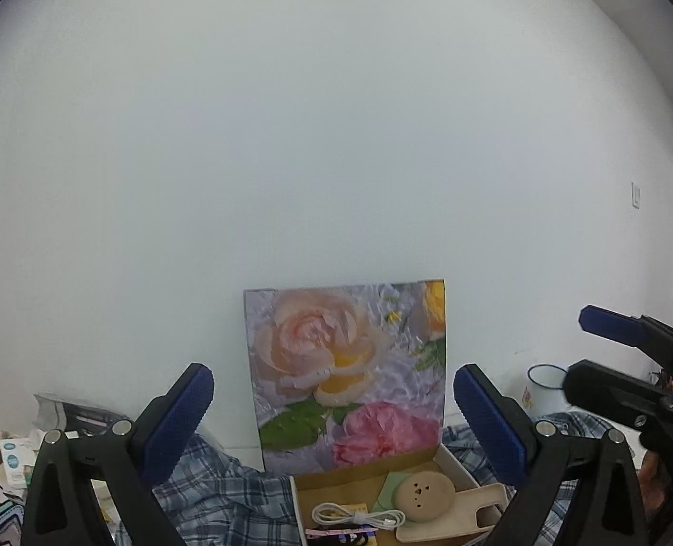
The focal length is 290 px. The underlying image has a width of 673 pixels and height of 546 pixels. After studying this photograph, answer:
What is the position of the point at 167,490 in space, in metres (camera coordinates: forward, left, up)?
(0.243, 0.213, -0.274)

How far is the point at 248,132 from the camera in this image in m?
0.366

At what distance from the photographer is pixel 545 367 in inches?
19.00

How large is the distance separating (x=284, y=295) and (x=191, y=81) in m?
0.364

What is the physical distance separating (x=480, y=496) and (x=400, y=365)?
23.4cm

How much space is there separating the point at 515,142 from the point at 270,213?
0.479 m

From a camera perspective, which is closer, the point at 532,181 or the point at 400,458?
the point at 400,458

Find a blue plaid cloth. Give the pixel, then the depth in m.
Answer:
[221, 506], 0.278 m

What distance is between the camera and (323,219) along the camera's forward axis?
405 mm

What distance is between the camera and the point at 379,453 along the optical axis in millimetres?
393

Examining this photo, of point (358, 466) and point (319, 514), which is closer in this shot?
point (319, 514)

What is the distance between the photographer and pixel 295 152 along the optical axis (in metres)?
0.383

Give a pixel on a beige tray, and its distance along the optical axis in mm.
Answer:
(481,506), 246 mm

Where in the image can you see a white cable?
(358, 515)

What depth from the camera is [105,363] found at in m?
0.363

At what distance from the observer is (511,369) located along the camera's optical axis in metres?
0.528

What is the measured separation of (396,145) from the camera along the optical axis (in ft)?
1.341

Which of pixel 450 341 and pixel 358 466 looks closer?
pixel 358 466

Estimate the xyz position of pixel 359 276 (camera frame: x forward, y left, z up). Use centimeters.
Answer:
(42.5, -3.3, -0.5)

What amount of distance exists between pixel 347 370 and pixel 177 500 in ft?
1.011

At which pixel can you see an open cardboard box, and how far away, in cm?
[358,477], 35.1 cm

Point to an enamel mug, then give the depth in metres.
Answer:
(543, 388), 0.414 metres
